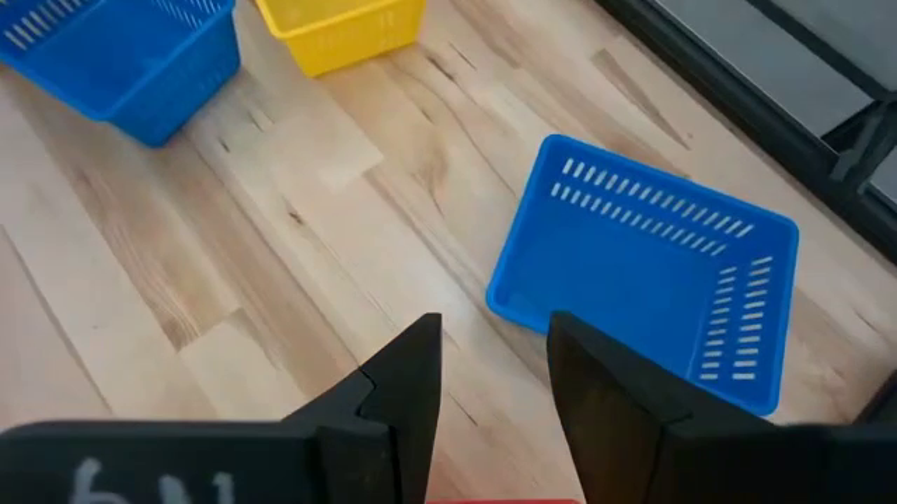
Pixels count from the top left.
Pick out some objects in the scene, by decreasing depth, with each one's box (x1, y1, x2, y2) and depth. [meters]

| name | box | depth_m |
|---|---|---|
| blue plastic basket | [0, 0, 240, 147] | 0.334 |
| black metal frame | [596, 0, 897, 263] | 0.311 |
| blue plastic basket | [488, 136, 799, 414] | 0.295 |

